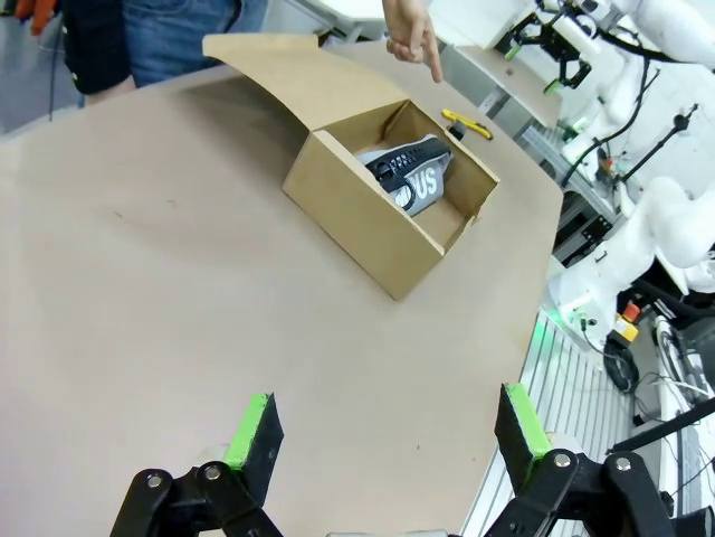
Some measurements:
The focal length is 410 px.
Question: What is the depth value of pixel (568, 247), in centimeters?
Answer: 187.1 cm

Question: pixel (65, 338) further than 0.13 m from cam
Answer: yes

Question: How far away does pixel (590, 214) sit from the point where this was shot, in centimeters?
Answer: 193.1 cm

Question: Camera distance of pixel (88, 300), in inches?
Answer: 10.9 in

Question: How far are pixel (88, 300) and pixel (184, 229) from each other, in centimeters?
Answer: 11.5 cm

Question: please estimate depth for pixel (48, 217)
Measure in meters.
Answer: 0.287 m

